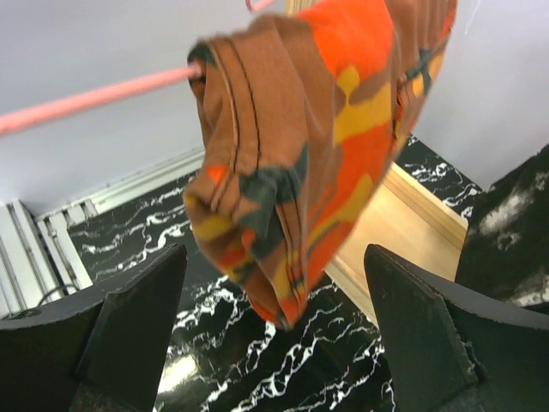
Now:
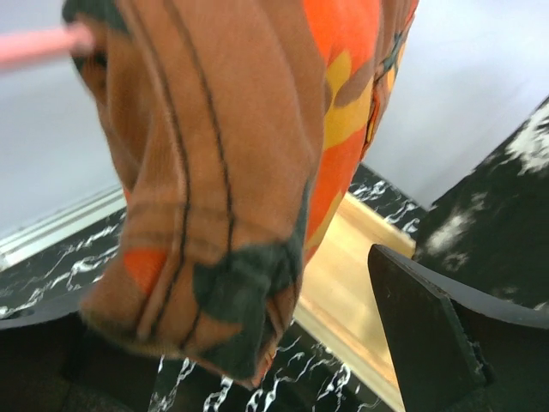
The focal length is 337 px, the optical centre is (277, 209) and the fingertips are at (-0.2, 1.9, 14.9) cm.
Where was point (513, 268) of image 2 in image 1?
out of view
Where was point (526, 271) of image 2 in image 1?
out of view
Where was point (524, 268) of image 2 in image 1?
out of view
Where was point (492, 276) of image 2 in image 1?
[539, 257]
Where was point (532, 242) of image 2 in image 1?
out of view
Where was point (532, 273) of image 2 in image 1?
out of view
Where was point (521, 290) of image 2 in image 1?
out of view
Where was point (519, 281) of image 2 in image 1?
out of view
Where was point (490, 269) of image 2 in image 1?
[538, 250]
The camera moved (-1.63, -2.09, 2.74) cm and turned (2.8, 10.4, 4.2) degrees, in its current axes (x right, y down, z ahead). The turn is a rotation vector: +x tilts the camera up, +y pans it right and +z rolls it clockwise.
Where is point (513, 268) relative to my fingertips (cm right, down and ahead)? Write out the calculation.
In image 1: out of view, so can't triangulate
Depth ≈ 28.6 cm
Right of the camera ≈ 20.3 cm
Down from the camera ≈ 5.0 cm
From the fingertips = (right, down, depth) - fingertips = (20.3, 5.0, 28.6) - (-0.2, 1.9, 14.9) = (20.5, 3.1, 13.7) cm
If I closed now, would that point be between the fingertips? no
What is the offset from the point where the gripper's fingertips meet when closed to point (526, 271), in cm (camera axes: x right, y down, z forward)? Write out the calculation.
In image 1: out of view, so can't triangulate
Depth ≈ 27.1 cm
Right of the camera ≈ 20.3 cm
Down from the camera ≈ 5.1 cm
From the fingertips = (right, down, depth) - fingertips = (20.3, 5.1, 27.1) - (-0.2, 1.9, 14.9) = (20.5, 3.2, 12.2) cm
If I closed now, would that point be between the fingertips? no
